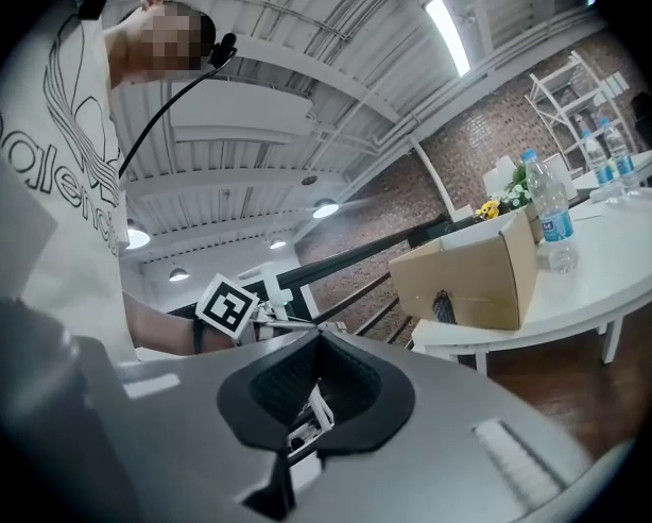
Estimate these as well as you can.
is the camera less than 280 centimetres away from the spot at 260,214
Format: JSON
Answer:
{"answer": false}
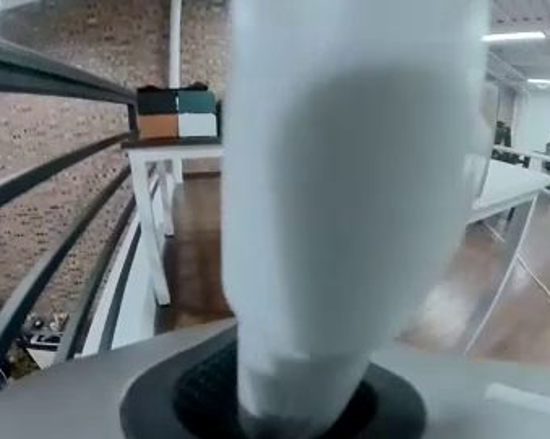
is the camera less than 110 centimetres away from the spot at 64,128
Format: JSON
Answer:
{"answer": false}
